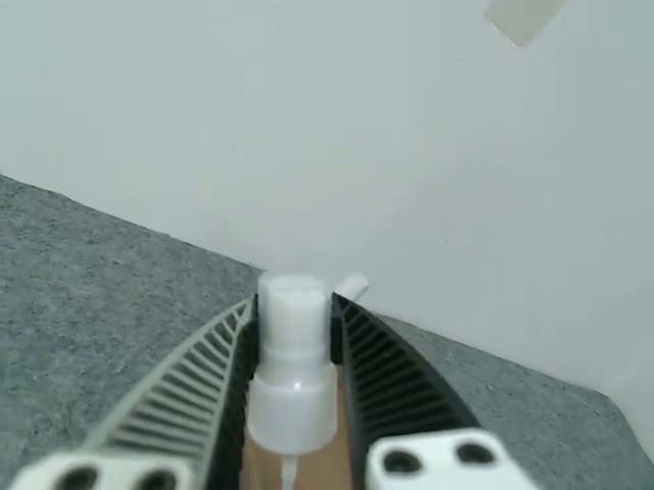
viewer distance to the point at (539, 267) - 56 cm
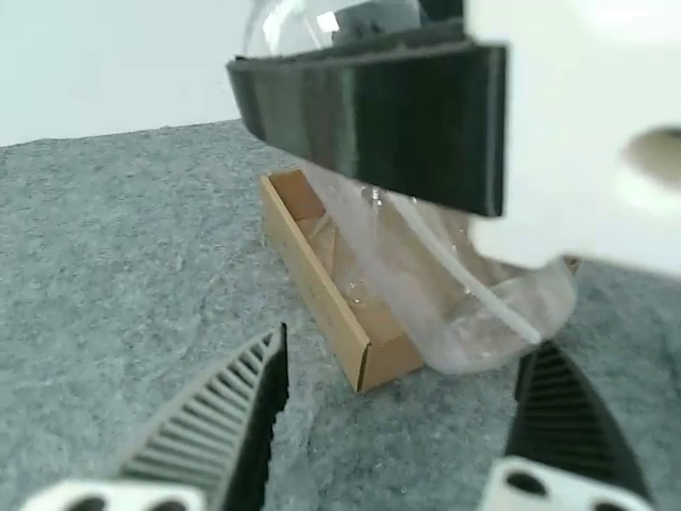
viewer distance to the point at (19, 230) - 36 cm
